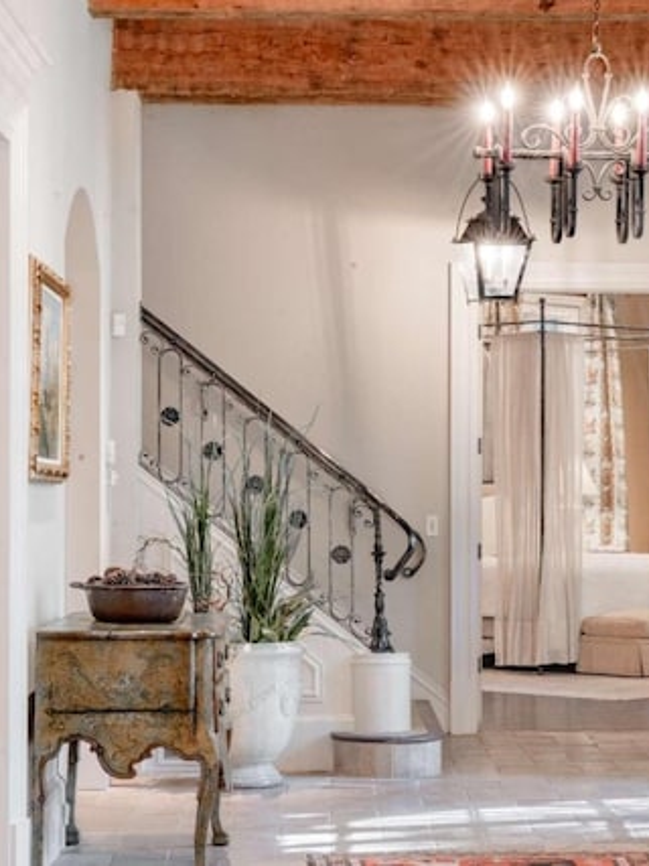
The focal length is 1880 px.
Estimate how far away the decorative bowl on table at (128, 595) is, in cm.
604.7
